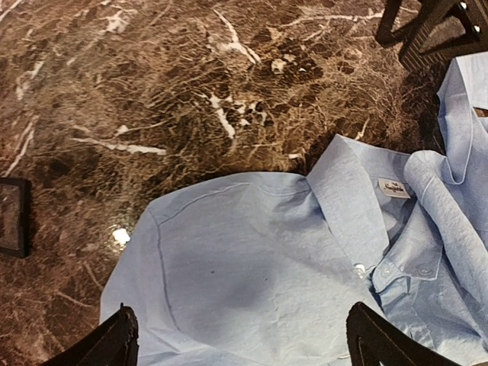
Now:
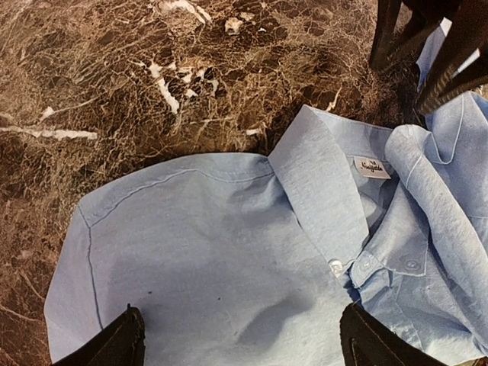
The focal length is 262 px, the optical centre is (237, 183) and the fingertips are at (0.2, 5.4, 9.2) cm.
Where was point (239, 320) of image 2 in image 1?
[280, 298]
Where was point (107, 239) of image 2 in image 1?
[176, 232]
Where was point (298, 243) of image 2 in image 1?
[328, 245]
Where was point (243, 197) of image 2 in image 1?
[286, 207]
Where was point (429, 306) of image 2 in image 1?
[442, 310]
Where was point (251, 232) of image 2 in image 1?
[291, 234]
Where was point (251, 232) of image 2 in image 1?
[291, 233]
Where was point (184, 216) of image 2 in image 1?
[242, 217]
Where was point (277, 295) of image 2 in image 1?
[311, 281]
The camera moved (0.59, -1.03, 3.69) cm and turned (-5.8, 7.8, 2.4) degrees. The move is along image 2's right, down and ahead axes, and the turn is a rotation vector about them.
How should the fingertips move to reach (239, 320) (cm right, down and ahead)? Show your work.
Same point in image 1: (280, 298)
Lens distortion: large, but it mostly cancels out here
Without the rotation = (280, 298) rotated by (5.8, -7.8, -2.4) degrees = (247, 265)
Disparity in y = 265 - 320 = -55 px
Pixels from centre = 265 - 183 = 82 px
Depth = (focal length · move down - pixels from centre · move ahead) / disparity = (262 · (-1.03) - 82 · 3.69) / (-55) = (-269.86 - 302.58) / (-55) = -572.44 / (-55) = 10.4 cm
Right of the camera ≈ 0.1 cm
Down from the camera ≈ 6.0 cm
From the fingertips = (right, down, depth) - fingertips = (0.1, 6.0, 10.4) - (0.2, 5.4, 9.2) = (-0.1, 0.6, 1.2) cm
Between the fingers? maybe
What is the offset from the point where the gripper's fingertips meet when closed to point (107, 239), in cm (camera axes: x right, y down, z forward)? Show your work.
Same point in image 1: (176, 232)
Lens distortion: too large to triangulate
Depth ≈ 11.4 cm
Right of the camera ≈ -6.3 cm
Down from the camera ≈ 2.7 cm
From the fingertips = (right, down, depth) - fingertips = (-6.3, 2.7, 11.4) - (0.2, 5.4, 9.2) = (-6.5, -2.7, 2.2) cm
Between the fingers? no
